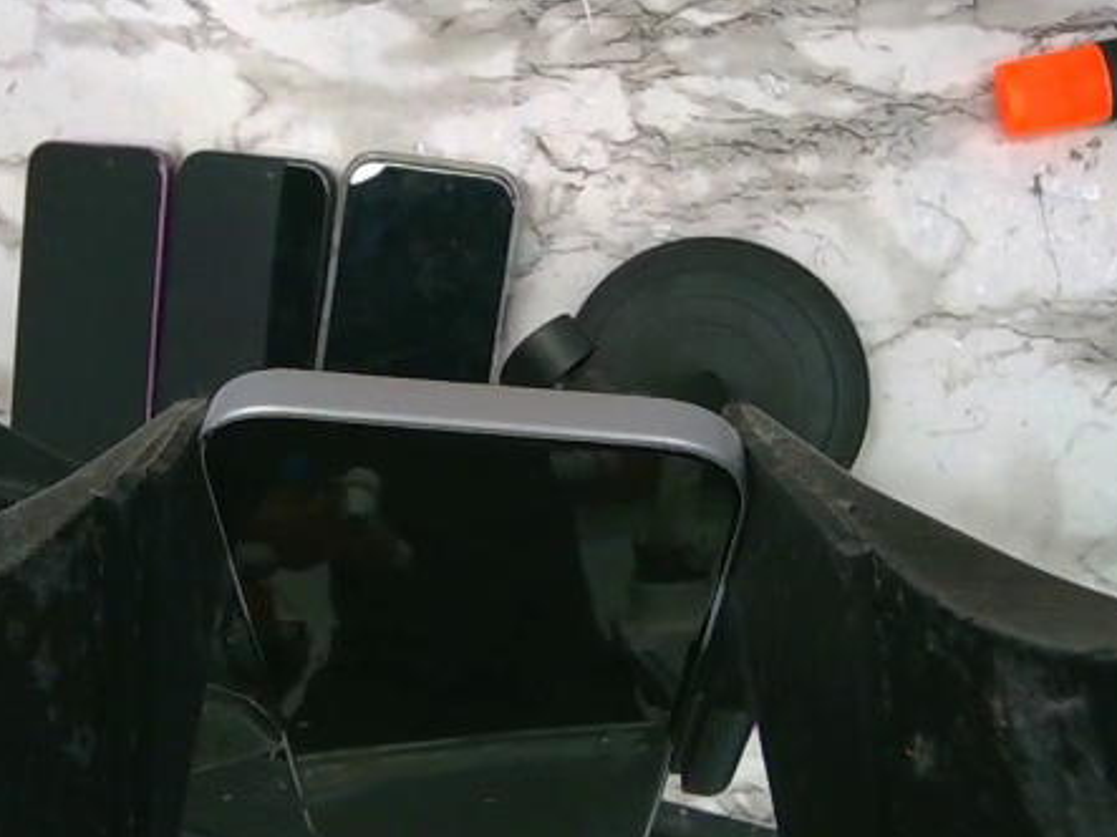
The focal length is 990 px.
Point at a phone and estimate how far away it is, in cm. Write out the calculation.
Position in the image: (427, 228)
Endpoints: (335, 259), (508, 281)
Span in the image = √((508 - 335)² + (281 - 259)²) = 174 px
Physical span ≈ 7.1 cm
Distance from the camera = focal length × physical span / span in the image = 990 × 7.1 / 174 = 40.4 cm
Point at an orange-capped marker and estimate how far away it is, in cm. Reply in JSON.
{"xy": [1090, 84], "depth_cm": 32.8}
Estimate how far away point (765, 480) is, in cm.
12.1
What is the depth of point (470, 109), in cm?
39.6
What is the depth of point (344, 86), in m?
0.408
